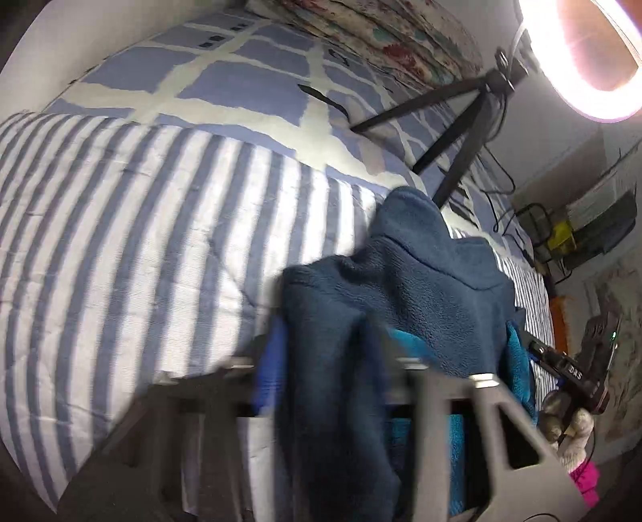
Is it the point at (389, 178) or the point at (180, 182) that's farther from the camera?
The point at (389, 178) is deeper.
Estimate how far from the lens the point at (411, 140) is.
About 12.5 inches from the camera.
Estimate the camera's range to the point at (132, 275).
The depth is 3.0 inches.
